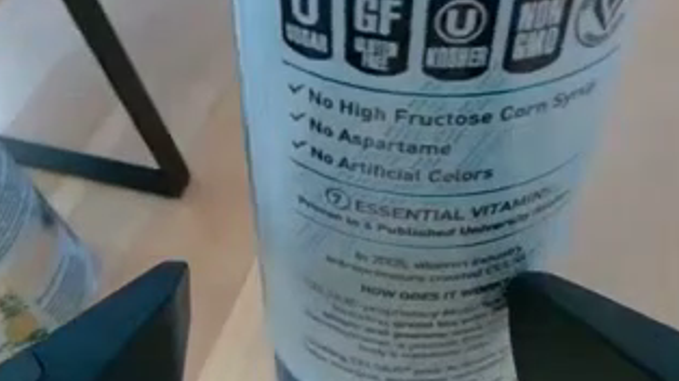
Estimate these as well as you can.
The black frame post located at [83, 11] appears at a camera distance of nineteen centimetres.
The image puts the surface at [122, 254] at a depth of twenty-four centimetres.
Measured from the camera, the surface at [364, 286] is ten centimetres away.
The distance from the camera to the surface at [102, 81] comes out to thirty centimetres.
Measured in 3D, the distance from the black frame post located at [83, 11] to the surface at [604, 74] is fifteen centimetres.
Seen from the camera, the surface at [16, 278] lies at a depth of nineteen centimetres.
The distance from the surface at [143, 221] to the surface at [102, 81] is nine centimetres.
Measured in 3D, the distance from the surface at [122, 254] to the surface at [16, 278] is five centimetres.
